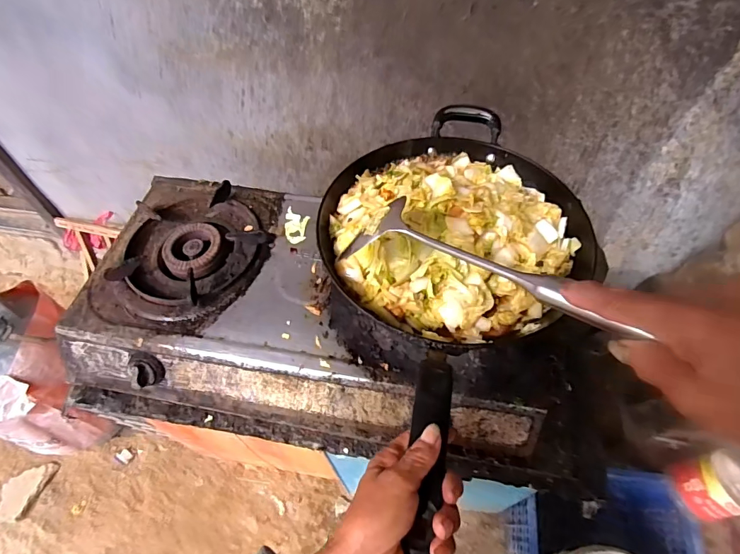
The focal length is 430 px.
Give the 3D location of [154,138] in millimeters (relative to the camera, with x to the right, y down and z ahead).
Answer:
(-558, -360, 1111)

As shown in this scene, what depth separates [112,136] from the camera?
1.116 m

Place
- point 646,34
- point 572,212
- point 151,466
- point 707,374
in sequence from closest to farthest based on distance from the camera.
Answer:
1. point 707,374
2. point 572,212
3. point 646,34
4. point 151,466

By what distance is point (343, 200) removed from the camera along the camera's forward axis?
0.599 metres

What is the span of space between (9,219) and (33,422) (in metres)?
1.042

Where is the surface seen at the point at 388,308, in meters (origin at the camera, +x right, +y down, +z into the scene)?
(0.022, 0.037, 0.508)

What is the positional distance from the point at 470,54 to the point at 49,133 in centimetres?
111.7

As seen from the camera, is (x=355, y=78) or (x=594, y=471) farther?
(x=355, y=78)

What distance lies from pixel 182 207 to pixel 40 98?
646 millimetres

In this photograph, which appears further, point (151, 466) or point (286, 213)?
point (151, 466)

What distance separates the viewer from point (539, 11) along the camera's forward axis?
2.312 ft

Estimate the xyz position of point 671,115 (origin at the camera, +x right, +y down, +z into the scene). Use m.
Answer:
(0.564, -0.302, 0.803)

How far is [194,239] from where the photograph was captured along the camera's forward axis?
0.736m

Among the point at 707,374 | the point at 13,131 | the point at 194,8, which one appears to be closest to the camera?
the point at 707,374

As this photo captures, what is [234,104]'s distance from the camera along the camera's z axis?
3.174 feet

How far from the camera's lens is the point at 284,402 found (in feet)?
2.036

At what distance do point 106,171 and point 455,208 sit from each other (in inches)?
45.06

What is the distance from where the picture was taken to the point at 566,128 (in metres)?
0.867

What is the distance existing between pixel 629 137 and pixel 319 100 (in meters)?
0.635

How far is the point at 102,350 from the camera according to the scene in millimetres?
636

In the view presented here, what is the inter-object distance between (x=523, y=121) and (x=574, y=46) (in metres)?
0.162

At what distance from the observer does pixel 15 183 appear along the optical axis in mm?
1350

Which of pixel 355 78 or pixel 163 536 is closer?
pixel 355 78
